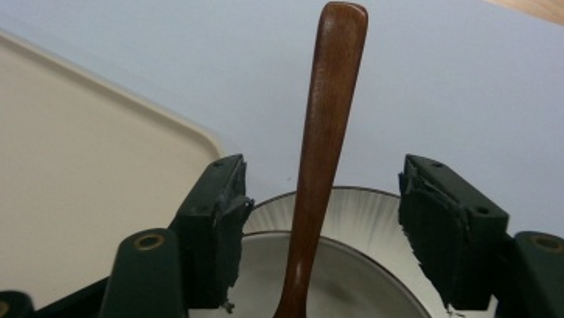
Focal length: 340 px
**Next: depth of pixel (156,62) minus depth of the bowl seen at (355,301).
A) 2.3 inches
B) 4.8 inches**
B

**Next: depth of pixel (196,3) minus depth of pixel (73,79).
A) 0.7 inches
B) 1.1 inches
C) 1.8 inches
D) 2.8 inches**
C

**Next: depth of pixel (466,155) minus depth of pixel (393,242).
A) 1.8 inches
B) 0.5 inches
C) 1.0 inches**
A

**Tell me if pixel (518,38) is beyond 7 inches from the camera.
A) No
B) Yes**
B

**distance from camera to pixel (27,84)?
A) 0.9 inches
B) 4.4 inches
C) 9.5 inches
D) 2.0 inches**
C

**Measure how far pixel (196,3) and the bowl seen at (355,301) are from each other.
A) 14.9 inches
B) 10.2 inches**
B

